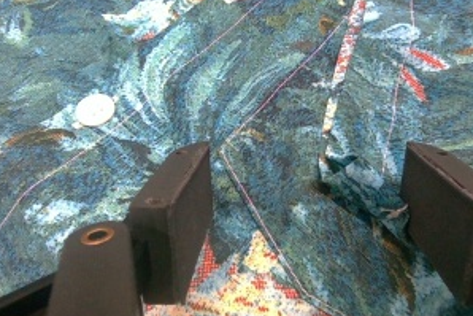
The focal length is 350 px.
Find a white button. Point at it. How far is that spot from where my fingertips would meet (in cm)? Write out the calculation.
Where the fingertips would meet: at (304, 169), depth: about 11.2 cm
White button: at (94, 113), depth: about 15.3 cm
Ahead = object depth - fingertip depth = 15.3 - 11.2 = 4.1 cm
Right of the fingertips: about -9.0 cm
Down from the fingertips: about -2.2 cm
Total distance = sqrt(ahead^2 + right^2 + down^2) = sqrt(4.1^2 + (-9.0)^2 + (-2.2)^2) = 10.1 cm
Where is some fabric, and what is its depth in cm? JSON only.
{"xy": [380, 53], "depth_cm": 14.2}
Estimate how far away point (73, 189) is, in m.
0.137
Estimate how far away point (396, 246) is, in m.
0.096
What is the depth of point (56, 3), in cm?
18.4
